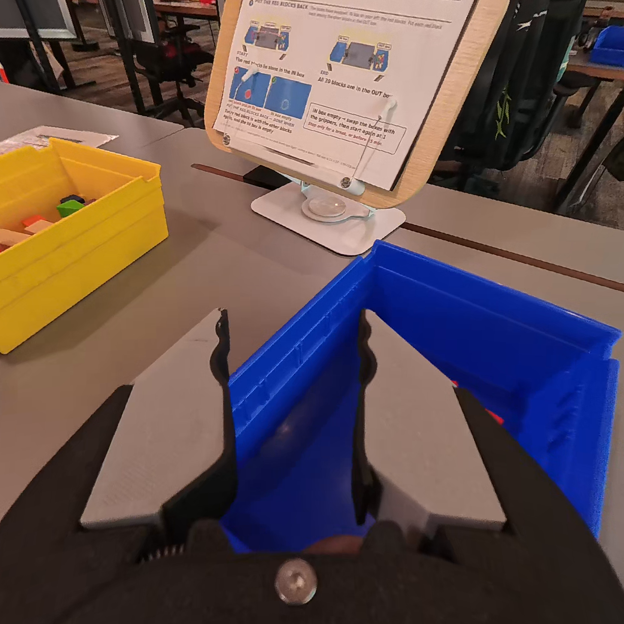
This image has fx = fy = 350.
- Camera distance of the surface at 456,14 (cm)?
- roughly 36.2 cm
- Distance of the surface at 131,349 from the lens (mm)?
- roughly 370 mm
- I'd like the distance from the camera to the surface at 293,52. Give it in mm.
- roughly 443 mm
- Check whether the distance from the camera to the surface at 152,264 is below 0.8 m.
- yes
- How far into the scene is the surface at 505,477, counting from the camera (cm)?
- roughly 6.8 cm
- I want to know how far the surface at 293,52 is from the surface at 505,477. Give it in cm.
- roughly 50.8 cm
